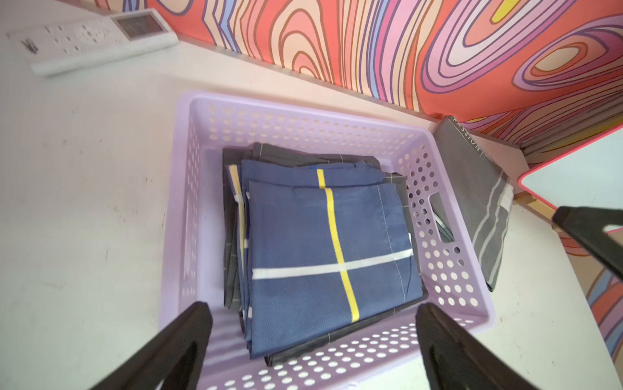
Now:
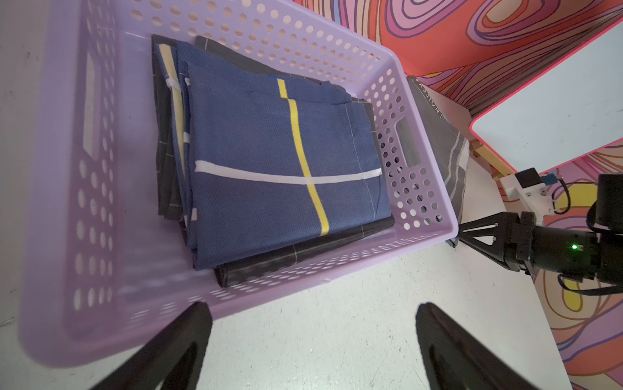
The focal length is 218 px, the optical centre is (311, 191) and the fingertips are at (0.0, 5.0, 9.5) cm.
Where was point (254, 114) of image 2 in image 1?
[297, 210]
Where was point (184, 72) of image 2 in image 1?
[246, 187]
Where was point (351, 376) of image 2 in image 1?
out of view
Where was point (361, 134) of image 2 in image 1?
[392, 214]
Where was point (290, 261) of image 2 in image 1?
[324, 342]
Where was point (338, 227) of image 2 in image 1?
[368, 313]
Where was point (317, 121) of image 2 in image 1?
[351, 205]
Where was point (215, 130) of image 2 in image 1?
[267, 236]
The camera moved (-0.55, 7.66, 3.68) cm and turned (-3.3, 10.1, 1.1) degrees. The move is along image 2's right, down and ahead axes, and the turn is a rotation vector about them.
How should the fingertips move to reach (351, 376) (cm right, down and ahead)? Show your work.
In image 1: out of view, so can't triangulate
Depth ≈ 22.2 cm
Right of the camera ≈ 4.0 cm
Down from the camera ≈ 17.6 cm
From the fingertips = (right, down, depth) − fingertips = (4.0, 17.6, 22.2) − (0.0, 5.0, 9.5) = (4.0, 12.6, 12.7) cm
Between the fingers? no
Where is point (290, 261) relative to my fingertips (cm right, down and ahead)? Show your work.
In image 1: (324, 342)
Lens distortion: small, but non-square pixels can throw off triangulation
Depth ≈ 20.5 cm
Right of the camera ≈ -2.0 cm
Down from the camera ≈ 6.1 cm
From the fingertips = (right, down, depth) − fingertips = (-2.0, 6.1, 20.5) − (0.0, 5.0, 9.5) = (-2.0, 1.1, 11.0) cm
Between the fingers? no
